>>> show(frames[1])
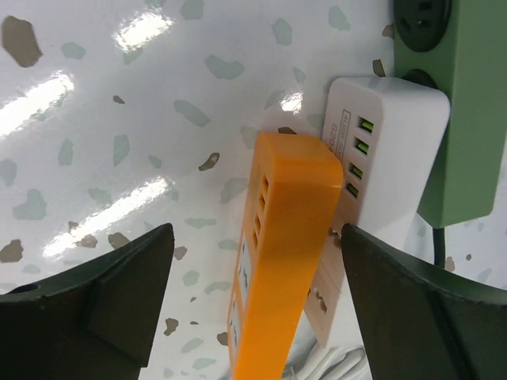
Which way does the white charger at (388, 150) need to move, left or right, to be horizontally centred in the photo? left
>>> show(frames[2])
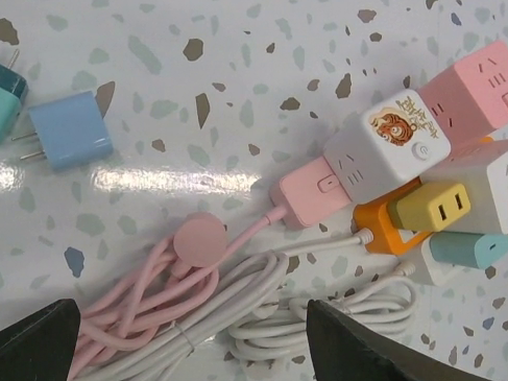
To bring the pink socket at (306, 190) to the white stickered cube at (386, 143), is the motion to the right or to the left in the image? right
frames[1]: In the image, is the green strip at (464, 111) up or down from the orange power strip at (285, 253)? up
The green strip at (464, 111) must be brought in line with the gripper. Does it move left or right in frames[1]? left
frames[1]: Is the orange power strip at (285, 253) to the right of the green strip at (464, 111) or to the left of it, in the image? left
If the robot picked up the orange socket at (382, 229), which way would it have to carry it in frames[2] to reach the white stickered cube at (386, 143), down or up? up
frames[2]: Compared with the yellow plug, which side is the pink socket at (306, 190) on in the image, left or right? left
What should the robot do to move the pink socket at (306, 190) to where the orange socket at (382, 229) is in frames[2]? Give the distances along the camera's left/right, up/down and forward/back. right: 7.1 centimetres; down: 2.9 centimetres; forward: 2.8 centimetres
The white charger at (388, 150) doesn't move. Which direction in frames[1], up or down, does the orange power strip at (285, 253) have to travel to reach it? up
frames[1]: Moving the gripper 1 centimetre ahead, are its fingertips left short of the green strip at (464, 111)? yes
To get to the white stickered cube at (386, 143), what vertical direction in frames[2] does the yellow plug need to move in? up
